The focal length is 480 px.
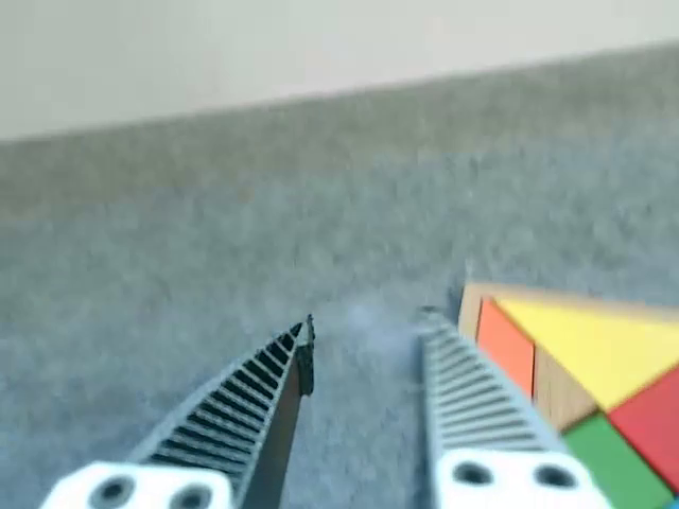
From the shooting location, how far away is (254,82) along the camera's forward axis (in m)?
0.431

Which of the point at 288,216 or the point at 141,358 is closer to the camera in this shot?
the point at 141,358

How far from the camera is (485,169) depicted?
32.8 cm

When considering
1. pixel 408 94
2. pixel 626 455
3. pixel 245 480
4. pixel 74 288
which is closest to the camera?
pixel 245 480

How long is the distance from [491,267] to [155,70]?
33.4 cm

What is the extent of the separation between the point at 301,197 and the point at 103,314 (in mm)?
143

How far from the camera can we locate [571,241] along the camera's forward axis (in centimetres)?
27.1

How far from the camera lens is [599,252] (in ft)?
0.860

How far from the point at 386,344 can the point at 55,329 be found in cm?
19.0

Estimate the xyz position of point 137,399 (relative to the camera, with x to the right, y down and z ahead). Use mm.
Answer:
(-99, 70, 235)

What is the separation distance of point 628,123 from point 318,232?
9.30 inches

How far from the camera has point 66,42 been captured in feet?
1.309

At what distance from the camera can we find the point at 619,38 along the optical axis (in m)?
0.421

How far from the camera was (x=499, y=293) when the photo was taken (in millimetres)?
242

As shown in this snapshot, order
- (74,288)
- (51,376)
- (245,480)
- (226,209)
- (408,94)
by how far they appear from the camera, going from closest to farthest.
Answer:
(245,480) → (51,376) → (74,288) → (226,209) → (408,94)

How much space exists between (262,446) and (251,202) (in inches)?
10.38

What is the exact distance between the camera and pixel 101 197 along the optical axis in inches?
14.36

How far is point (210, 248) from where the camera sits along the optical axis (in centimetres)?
30.6

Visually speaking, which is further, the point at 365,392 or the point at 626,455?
the point at 365,392

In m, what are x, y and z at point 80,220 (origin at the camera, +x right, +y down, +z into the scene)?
(-0.189, -0.026, 0.349)

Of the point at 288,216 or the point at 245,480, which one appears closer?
the point at 245,480

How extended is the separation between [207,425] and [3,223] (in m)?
0.353

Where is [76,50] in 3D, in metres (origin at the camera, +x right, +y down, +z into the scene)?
(-0.221, -0.172, 0.403)
